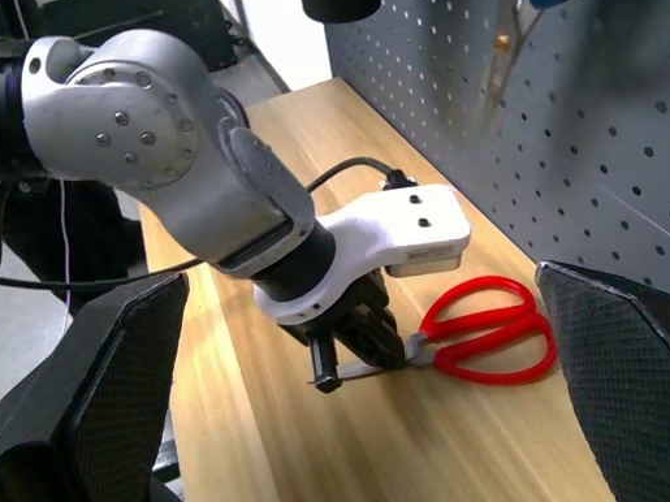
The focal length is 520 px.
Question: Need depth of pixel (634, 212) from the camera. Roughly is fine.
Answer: 28 cm

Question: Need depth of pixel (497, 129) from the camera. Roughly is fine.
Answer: 37 cm

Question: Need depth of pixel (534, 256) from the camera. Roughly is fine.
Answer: 39 cm

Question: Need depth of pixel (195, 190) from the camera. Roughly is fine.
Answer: 22 cm

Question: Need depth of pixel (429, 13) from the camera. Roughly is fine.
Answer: 40 cm

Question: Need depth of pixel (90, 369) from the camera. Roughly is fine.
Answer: 6 cm

